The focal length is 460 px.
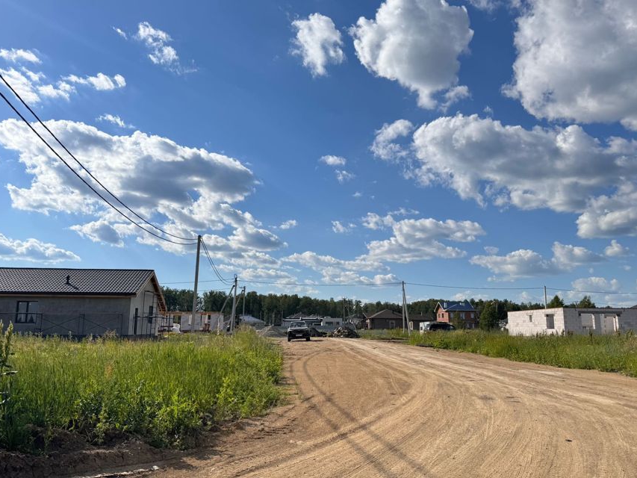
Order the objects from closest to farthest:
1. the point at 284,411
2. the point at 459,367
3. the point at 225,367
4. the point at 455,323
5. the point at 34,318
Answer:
the point at 284,411, the point at 225,367, the point at 459,367, the point at 34,318, the point at 455,323

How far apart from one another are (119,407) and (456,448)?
15.2ft

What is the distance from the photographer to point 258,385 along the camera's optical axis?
10.3 meters

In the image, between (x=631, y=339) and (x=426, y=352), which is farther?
(x=426, y=352)

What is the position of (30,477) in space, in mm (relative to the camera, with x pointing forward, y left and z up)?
(4782, 3003, -2495)

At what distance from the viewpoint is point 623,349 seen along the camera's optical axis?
16.3 metres

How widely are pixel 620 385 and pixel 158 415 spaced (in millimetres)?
11594

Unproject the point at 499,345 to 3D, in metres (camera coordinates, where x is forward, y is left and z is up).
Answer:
(23.05, -9.15, -5.38)

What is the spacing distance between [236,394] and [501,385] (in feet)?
22.4

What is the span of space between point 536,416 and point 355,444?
3.62 m

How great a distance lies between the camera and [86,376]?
718cm

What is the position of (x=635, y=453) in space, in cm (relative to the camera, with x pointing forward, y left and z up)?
(574, -398, -270)

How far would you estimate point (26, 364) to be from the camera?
7.21 metres

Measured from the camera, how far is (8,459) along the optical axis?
4.83m

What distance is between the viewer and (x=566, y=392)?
10.5m

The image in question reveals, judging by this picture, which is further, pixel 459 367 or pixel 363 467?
pixel 459 367

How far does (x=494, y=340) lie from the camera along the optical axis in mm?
24551

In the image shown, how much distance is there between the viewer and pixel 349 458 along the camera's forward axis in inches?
223

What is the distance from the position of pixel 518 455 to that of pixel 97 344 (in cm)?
956

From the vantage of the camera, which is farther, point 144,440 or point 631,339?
point 631,339

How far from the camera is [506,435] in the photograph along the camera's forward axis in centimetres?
662

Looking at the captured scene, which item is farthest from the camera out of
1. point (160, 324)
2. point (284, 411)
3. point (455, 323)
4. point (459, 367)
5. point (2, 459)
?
point (455, 323)

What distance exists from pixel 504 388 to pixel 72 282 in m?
30.9
